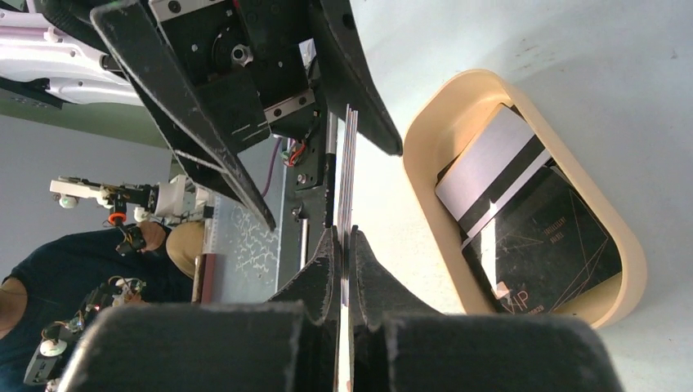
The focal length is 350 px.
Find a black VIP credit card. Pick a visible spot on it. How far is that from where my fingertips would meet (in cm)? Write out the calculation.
Where the fingertips would meet: pixel (345, 236), depth ≈ 14.9 cm
Black VIP credit card: pixel (540, 253), depth ≈ 21.8 cm
Ahead = object depth − fingertip depth = 21.8 − 14.9 = 6.9 cm
Right of the fingertips ≈ 12.1 cm
Down from the fingertips ≈ 1.9 cm
Straight-line distance = √(ahead² + right² + down²) = √(6.9² + 12.1² + 1.9²) = 14.1 cm
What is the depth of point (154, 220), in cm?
109.2
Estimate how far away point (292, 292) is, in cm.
8.2
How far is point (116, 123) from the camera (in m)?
1.83
